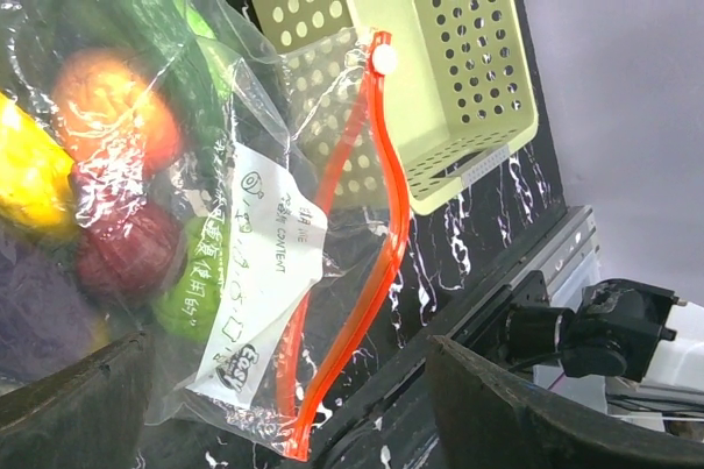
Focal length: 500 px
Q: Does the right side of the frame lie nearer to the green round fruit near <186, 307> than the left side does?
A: no
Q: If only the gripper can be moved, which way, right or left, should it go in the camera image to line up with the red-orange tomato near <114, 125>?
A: left
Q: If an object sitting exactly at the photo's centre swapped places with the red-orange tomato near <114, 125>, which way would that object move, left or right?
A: left
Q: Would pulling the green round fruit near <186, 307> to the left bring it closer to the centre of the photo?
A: no
